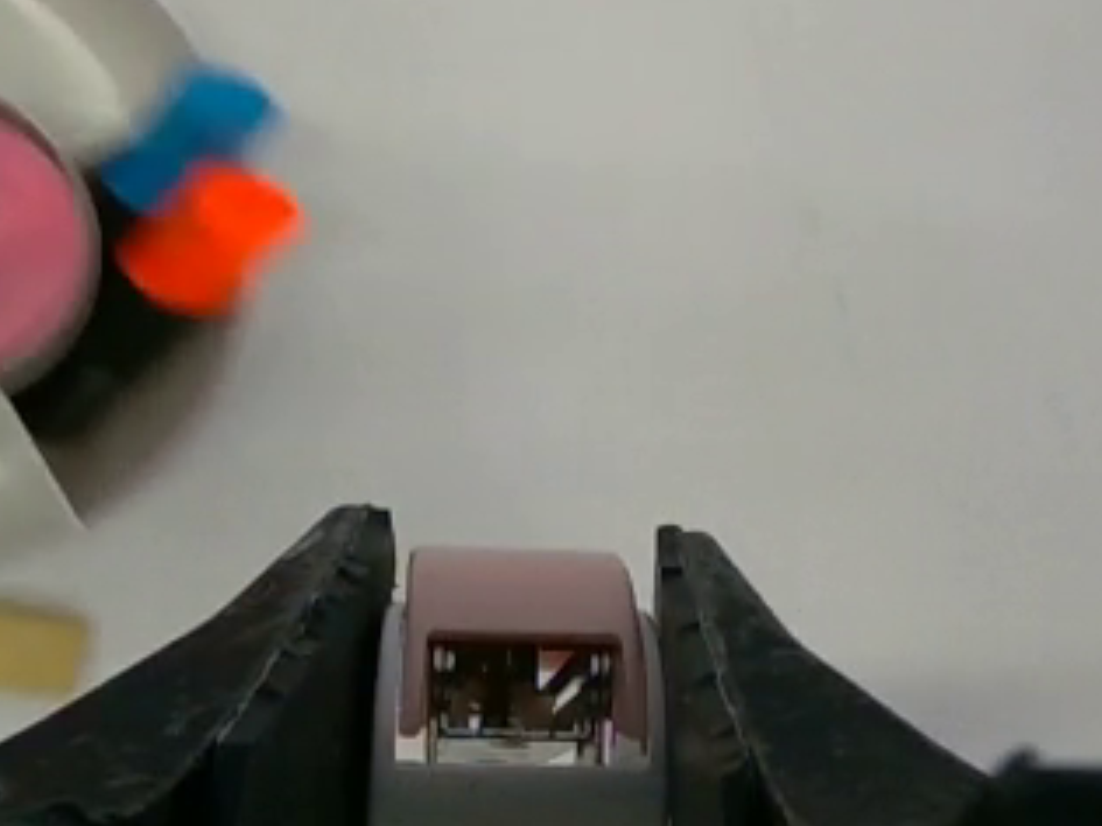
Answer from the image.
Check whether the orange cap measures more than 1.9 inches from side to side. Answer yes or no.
no
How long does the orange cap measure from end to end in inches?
1.5 inches
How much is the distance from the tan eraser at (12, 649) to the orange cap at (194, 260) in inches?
5.7 inches
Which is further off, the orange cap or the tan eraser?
the tan eraser
